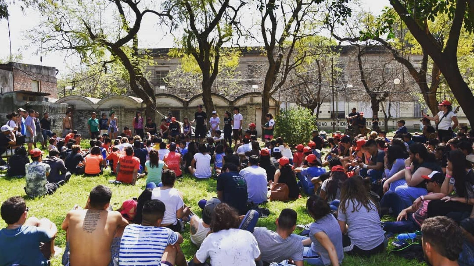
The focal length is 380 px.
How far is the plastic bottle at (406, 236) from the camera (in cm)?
557.8
